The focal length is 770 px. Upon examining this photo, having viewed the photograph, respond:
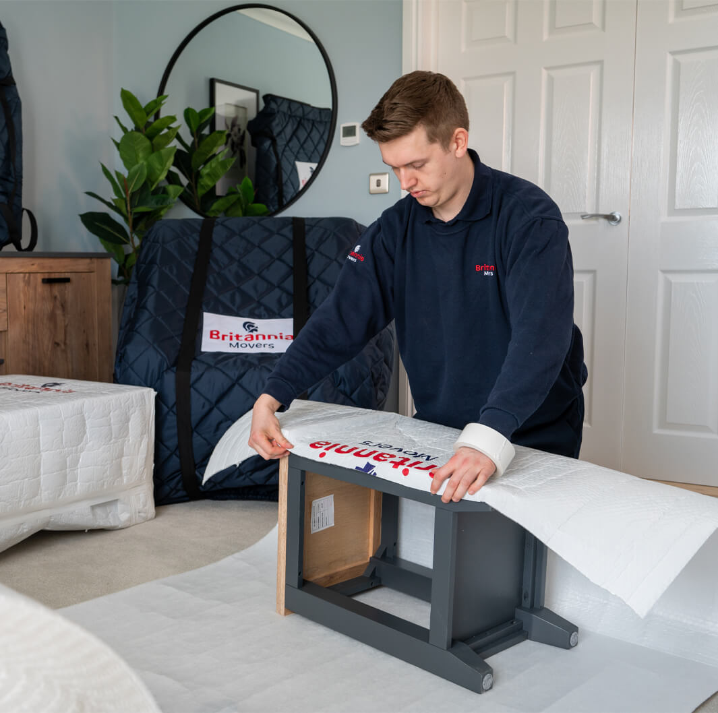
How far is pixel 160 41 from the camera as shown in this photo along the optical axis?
3623 mm

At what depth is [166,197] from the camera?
3131mm

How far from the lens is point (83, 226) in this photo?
357 centimetres

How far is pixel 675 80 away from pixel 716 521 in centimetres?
198

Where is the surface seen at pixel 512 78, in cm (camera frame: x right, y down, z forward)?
(58, -105, 293)

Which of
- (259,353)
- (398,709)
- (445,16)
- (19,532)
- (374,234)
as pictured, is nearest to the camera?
(398,709)

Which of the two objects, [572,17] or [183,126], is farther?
[183,126]

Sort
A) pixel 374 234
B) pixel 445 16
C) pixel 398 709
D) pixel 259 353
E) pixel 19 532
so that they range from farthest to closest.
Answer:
pixel 445 16 → pixel 259 353 → pixel 19 532 → pixel 374 234 → pixel 398 709

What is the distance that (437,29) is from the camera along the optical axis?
9.95 ft

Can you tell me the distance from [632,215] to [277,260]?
127 cm

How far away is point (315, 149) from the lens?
3275 millimetres

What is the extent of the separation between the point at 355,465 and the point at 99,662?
2.77 ft

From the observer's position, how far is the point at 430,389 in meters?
1.59

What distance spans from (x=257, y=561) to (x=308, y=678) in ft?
1.92

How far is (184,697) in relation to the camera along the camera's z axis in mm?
1240

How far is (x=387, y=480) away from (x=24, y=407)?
41.9 inches

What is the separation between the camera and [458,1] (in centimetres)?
300

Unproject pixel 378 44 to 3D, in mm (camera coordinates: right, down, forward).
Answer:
(78, -1251, 3100)

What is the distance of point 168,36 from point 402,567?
2.90 metres

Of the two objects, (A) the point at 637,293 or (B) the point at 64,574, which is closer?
(B) the point at 64,574

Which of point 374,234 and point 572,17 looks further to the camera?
point 572,17

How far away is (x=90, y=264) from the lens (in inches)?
112

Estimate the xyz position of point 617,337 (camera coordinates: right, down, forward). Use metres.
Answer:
(0.92, -0.07, 2.77)
